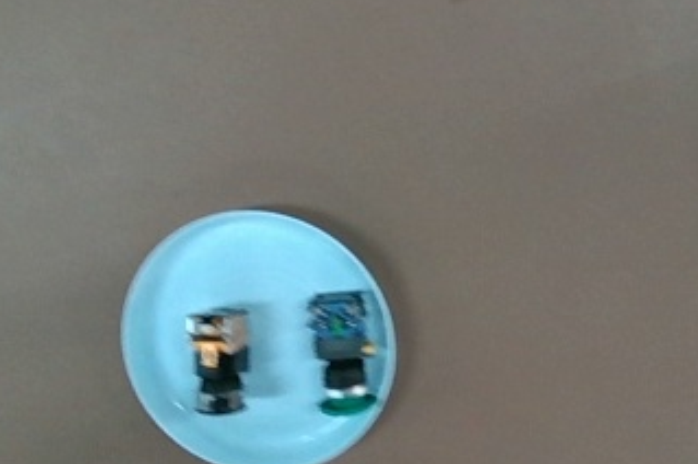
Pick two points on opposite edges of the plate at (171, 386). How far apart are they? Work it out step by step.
Physical span: about 19.1 cm
Edges: (121, 342), (397, 342)
Apparent span = 397 - 121 = 276 px
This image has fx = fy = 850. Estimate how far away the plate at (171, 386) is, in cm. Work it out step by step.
Distance = focal length * physical span / apparent span = 850 * 19.1 / 276 = 58.8 cm
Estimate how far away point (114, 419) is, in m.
0.610
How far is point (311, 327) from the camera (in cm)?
55.6
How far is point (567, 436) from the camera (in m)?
0.581
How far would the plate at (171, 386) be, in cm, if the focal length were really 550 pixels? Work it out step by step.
Distance = focal length * physical span / apparent span = 550 * 19.1 / 276 = 38.1 cm
